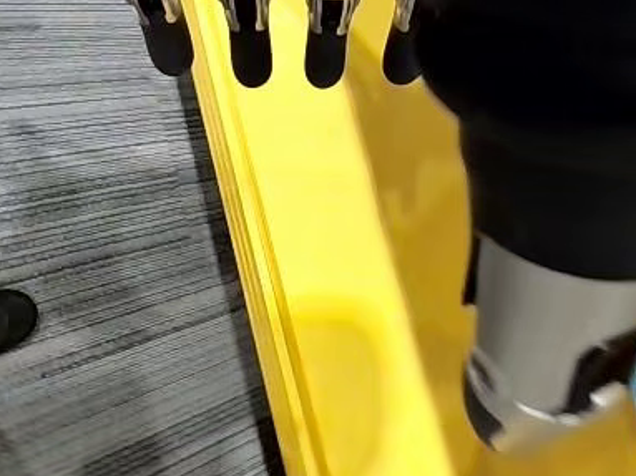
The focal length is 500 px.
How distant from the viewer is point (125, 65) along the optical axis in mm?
610

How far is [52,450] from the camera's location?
517 millimetres

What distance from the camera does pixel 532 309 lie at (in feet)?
0.30

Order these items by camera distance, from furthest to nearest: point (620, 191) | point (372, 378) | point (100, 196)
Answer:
point (100, 196), point (372, 378), point (620, 191)

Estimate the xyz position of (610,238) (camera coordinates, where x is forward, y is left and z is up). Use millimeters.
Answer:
(71, -41, 0)

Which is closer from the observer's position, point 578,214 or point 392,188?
point 578,214

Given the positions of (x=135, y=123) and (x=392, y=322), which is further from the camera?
(x=135, y=123)

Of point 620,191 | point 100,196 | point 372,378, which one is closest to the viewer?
point 620,191

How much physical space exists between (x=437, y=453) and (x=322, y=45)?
1.411ft

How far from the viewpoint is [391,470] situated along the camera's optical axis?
1.515 ft

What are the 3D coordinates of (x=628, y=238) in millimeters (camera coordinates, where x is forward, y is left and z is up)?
(70, -43, 0)

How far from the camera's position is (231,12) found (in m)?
0.15

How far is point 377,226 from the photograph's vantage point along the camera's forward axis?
497 millimetres

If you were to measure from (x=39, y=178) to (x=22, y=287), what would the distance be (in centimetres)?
12.0

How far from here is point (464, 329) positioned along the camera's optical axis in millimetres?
529

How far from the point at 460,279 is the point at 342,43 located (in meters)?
0.41

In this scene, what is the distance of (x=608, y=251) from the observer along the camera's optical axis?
73 mm

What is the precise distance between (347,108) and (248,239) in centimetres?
17.5

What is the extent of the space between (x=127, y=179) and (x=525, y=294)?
1.886ft

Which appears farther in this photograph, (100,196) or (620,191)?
(100,196)

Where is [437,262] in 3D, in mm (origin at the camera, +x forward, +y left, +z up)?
(526, -126, -25)

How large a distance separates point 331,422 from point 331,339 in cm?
7.0

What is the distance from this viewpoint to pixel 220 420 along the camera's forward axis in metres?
0.60
